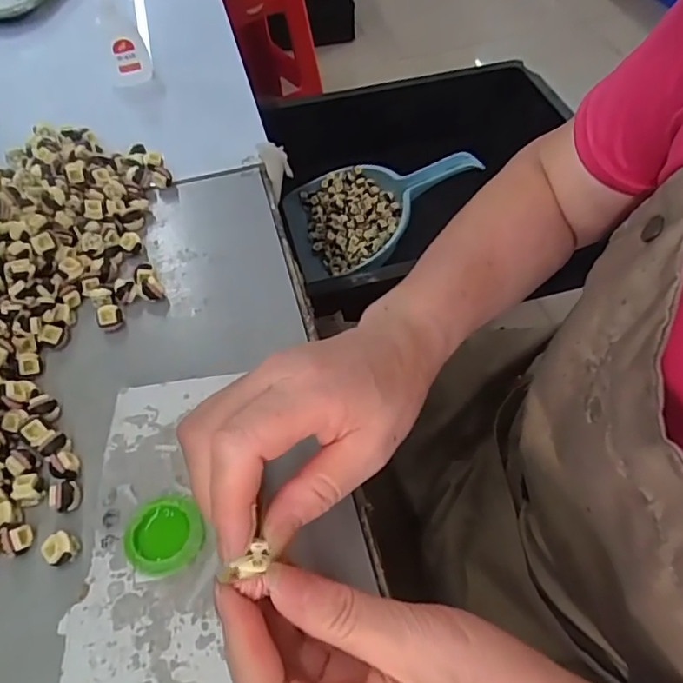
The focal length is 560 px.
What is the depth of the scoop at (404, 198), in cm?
85.5
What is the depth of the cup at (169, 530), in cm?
28.3
